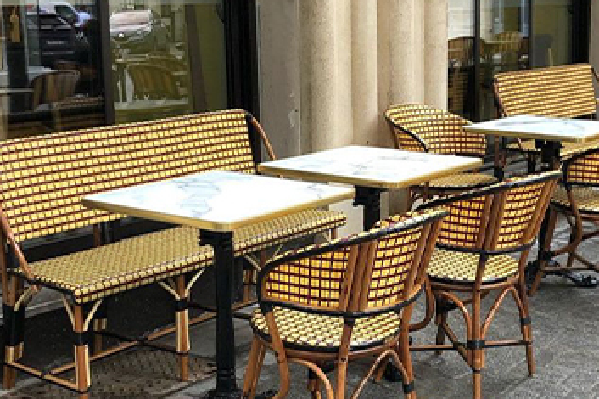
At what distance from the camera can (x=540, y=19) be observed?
394 inches

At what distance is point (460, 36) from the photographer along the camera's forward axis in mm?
8948

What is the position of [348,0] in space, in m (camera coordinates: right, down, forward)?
(0.32, -1.28, 6.82)

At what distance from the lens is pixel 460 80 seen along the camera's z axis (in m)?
8.96

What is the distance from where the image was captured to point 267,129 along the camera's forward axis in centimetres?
684

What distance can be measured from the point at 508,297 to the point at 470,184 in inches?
37.2

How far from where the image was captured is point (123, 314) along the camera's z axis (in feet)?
18.1

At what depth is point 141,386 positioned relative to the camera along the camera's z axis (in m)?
5.04

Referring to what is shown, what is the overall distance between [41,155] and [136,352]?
1174 millimetres

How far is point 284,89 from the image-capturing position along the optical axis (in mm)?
6738

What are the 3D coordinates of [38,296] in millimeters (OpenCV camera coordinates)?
(-1265, 470, 5212)

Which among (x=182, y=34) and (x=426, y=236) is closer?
(x=426, y=236)

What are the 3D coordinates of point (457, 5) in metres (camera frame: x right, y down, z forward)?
(1.33, -1.64, 8.88)

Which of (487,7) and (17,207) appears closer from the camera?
(17,207)

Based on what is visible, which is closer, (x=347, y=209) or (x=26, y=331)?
(x=26, y=331)

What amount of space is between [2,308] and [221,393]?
1189 millimetres

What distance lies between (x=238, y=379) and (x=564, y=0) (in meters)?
6.64

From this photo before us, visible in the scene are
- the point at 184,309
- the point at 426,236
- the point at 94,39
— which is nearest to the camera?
the point at 426,236

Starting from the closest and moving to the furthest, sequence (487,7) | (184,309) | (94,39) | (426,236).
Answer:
(426,236) → (184,309) → (94,39) → (487,7)

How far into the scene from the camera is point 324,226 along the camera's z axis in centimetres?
571

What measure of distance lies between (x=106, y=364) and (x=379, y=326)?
75.4 inches

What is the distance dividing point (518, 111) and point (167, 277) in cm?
418

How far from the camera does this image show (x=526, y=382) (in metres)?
4.82
